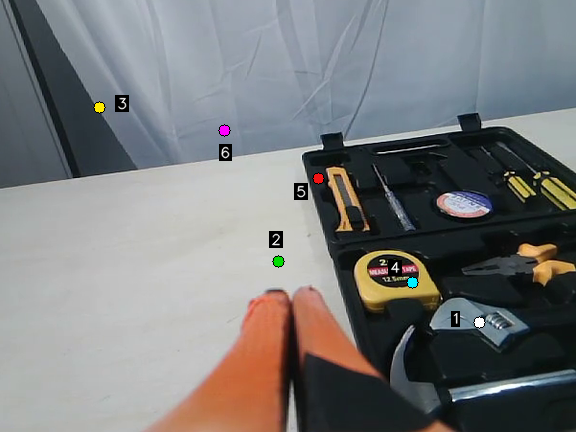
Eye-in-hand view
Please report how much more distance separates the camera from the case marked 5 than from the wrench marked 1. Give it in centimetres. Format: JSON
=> {"answer_cm": 21.4}
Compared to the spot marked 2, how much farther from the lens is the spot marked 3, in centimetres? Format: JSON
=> {"answer_cm": 22.5}
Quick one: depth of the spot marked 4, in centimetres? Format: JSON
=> {"answer_cm": 38.6}
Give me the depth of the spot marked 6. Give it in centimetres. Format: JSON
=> {"answer_cm": 72.9}
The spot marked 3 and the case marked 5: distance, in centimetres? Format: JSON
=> {"answer_cm": 37.1}
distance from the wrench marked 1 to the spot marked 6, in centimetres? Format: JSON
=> {"answer_cm": 49.7}
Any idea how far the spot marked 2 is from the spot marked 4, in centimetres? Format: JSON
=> {"answer_cm": 14.5}
